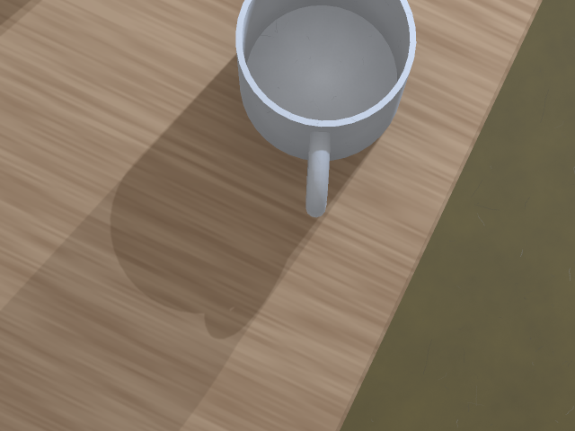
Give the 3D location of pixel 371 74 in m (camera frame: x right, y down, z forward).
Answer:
(0.044, -0.074, 0.935)

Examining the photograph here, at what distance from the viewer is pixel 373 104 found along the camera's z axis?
93.3 cm

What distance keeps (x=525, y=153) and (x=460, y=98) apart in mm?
942

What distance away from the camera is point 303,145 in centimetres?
89.5

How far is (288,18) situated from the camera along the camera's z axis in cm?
93.9

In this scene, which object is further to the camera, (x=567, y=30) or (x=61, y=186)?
(x=567, y=30)

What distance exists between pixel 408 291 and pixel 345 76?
927 mm

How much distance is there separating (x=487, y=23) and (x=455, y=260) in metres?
0.921

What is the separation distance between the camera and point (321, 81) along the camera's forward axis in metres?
0.934

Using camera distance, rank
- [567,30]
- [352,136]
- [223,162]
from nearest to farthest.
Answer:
[352,136], [223,162], [567,30]

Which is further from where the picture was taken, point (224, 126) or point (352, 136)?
point (224, 126)

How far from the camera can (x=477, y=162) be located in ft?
6.118

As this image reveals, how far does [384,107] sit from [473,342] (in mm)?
1017

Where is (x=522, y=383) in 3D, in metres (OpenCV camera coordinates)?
(0.241, 0.173, 1.832)

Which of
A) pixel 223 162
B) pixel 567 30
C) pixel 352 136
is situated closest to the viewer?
pixel 352 136

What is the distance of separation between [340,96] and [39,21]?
0.164 meters

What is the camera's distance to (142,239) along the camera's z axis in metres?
0.926

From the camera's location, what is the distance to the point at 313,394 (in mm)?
915

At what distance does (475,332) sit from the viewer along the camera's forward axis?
1.839m

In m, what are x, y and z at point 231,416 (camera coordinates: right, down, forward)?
(-0.029, 0.103, 0.913)

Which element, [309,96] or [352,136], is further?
[309,96]

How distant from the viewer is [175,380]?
3.005 ft

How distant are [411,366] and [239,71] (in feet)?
3.283
